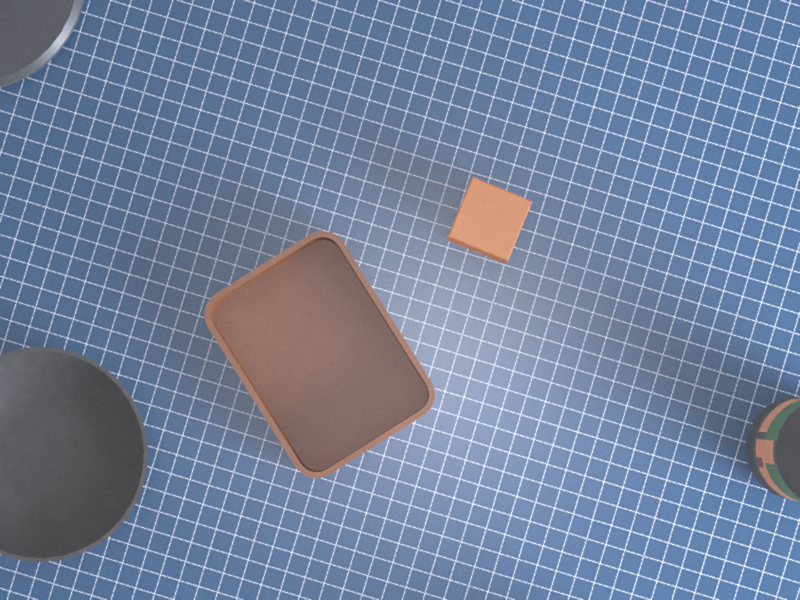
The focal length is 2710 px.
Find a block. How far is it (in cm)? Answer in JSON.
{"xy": [489, 220], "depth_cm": 195.7}
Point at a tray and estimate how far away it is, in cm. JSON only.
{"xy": [319, 354], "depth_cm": 199.6}
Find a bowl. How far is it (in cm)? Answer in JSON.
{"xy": [65, 454], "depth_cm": 199.0}
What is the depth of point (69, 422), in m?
1.991
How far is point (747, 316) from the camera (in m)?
2.003
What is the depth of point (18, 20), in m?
1.988
